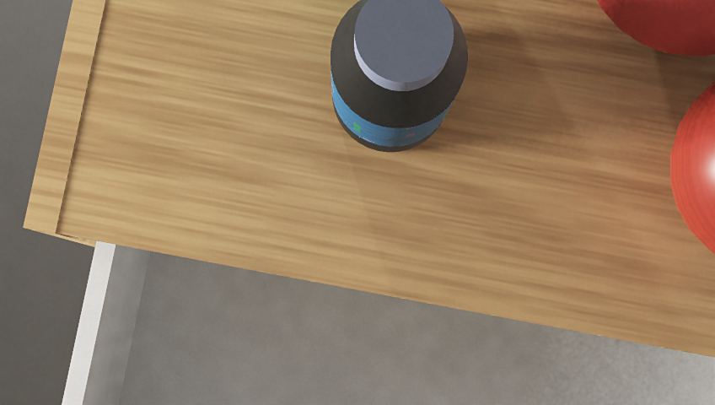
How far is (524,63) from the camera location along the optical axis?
1.399ft

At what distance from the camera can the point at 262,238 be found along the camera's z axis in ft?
1.372

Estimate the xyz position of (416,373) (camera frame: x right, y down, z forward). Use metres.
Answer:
(0.028, 0.082, 0.526)

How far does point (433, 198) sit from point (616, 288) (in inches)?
3.04

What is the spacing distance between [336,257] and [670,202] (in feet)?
0.425

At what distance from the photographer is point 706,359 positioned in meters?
0.529

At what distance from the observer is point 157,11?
42.6 cm

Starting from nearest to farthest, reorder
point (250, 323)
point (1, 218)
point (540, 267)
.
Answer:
1. point (540, 267)
2. point (250, 323)
3. point (1, 218)

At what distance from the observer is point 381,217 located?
0.420 meters

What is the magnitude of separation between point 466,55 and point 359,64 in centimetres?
3.9

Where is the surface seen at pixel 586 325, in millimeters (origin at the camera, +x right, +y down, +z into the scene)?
(87, 46, 417)

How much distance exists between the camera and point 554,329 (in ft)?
1.735

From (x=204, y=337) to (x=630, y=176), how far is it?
219 mm

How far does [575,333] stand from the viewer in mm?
529

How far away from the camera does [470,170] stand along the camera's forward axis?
1.384 ft

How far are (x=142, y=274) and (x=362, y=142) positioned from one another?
0.157 meters

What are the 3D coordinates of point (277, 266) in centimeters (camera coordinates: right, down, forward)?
(-3.0, 2.4, 41.7)

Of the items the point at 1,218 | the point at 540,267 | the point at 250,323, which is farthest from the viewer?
the point at 1,218

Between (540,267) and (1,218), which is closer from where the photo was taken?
(540,267)

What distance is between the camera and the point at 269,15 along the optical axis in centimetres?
42.7

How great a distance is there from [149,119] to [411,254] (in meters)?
0.113

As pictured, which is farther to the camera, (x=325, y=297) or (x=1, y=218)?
(x=1, y=218)
